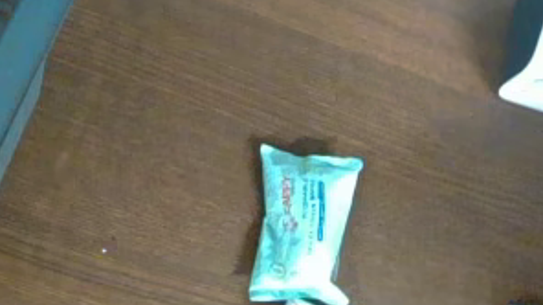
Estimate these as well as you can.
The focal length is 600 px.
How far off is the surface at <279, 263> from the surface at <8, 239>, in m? roughly 0.214 m
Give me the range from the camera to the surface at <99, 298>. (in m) roughly 0.454 m
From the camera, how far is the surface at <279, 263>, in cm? roughly 48.2 cm
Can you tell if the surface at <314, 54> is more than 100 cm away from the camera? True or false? false
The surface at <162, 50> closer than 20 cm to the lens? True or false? false
